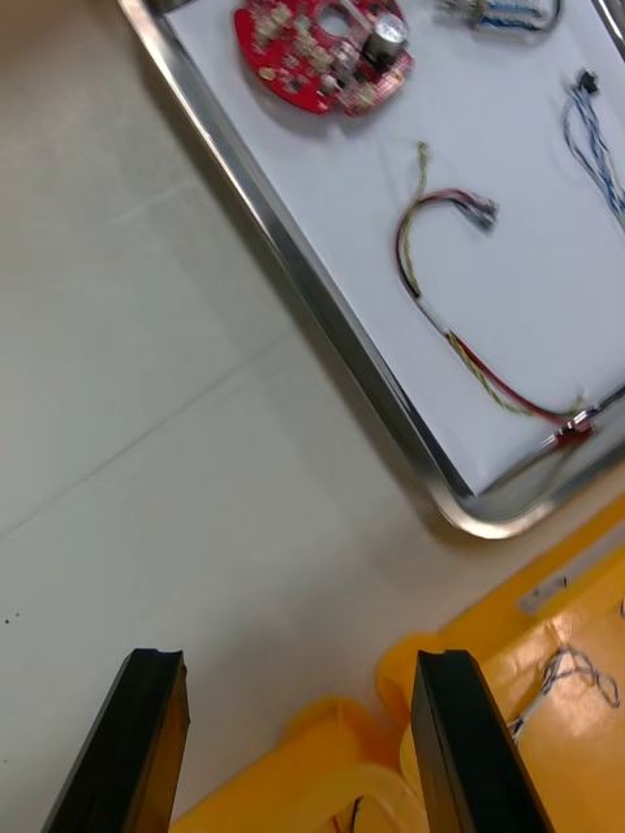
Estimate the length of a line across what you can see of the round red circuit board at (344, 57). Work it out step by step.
Physical span ≈ 8.8 cm
Edge pixels: (245, 57), (410, 57)
Span in pixels = 410 − 245 = 165 px
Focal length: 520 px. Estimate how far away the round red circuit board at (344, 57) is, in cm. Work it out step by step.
Distance = focal length × physical span / span in pixels = 520 × 8.8 / 165 = 27.7 cm
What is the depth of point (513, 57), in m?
0.281
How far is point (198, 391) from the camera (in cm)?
26.8
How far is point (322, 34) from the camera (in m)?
0.263
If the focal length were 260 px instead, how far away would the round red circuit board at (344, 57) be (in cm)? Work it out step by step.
Distance = focal length × physical span / span in pixels = 260 × 8.8 / 165 = 13.9 cm
